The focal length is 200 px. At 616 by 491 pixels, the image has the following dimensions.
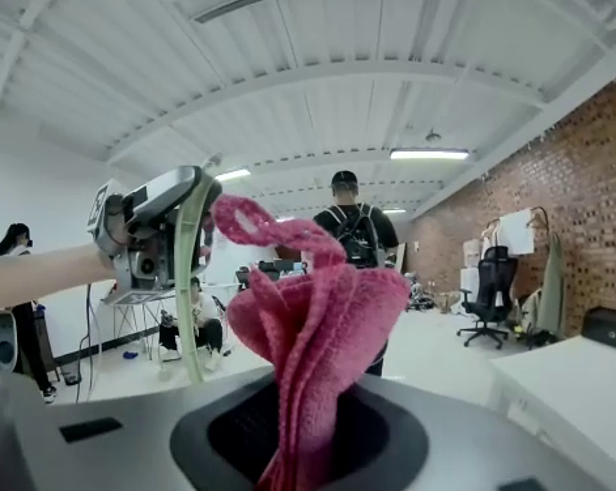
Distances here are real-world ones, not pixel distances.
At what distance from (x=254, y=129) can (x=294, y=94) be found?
0.818 m

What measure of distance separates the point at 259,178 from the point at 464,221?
14.120ft

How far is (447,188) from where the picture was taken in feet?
13.059

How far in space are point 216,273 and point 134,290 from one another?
16.516 ft

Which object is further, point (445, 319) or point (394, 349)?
point (445, 319)

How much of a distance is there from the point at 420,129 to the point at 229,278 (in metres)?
5.384

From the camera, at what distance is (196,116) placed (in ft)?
6.729

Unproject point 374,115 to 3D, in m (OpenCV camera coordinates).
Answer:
(0.877, -1.730, 2.343)

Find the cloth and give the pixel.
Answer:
(315,328)

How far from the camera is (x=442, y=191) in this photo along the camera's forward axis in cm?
425.2

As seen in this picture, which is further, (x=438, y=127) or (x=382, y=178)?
(x=382, y=178)

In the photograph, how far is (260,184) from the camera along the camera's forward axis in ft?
14.445

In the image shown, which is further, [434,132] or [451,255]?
[451,255]

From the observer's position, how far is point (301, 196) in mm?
5296

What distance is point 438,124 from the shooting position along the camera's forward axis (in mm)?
2357

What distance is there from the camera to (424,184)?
4564mm

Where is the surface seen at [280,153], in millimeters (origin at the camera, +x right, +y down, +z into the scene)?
(-454, -1575, 3223)

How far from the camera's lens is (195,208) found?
0.644ft
